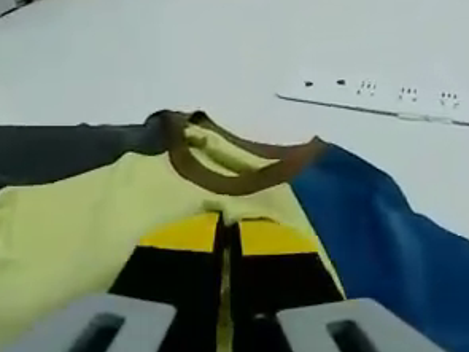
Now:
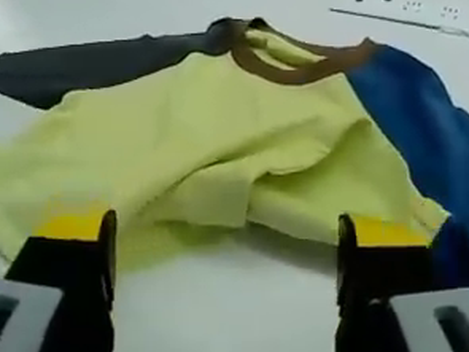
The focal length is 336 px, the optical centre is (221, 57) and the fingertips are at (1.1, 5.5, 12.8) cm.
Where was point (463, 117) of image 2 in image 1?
[422, 225]
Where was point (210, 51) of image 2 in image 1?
[146, 151]
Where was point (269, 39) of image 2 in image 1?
[209, 137]
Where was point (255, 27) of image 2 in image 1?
[195, 123]
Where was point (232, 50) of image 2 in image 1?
[170, 150]
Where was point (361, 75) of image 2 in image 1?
[307, 183]
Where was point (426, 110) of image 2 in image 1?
[379, 223]
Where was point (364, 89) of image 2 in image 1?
[310, 200]
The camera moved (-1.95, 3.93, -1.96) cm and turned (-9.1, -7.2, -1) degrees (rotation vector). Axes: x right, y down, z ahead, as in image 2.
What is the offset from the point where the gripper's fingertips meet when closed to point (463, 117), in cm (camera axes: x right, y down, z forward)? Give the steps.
In image 1: (422, 225)
Lens distortion: too large to triangulate
Estimated depth ~ 17.4 cm
Right of the camera ~ 15.7 cm
Down from the camera ~ 3.9 cm
From the fingertips = (right, down, depth) - fingertips = (15.7, 3.9, 17.4) - (1.1, 5.5, 12.8) = (14.6, -1.6, 4.6) cm
Is that point where the fingertips would close? no
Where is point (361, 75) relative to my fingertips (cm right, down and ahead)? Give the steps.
In image 1: (307, 183)
Lens distortion: too large to triangulate
Estimated depth ~ 23.3 cm
Right of the camera ~ 10.4 cm
Down from the camera ~ 1.4 cm
From the fingertips = (right, down, depth) - fingertips = (10.4, 1.4, 23.3) - (1.1, 5.5, 12.8) = (9.3, -4.1, 10.5) cm
Is that point where the fingertips would close? no
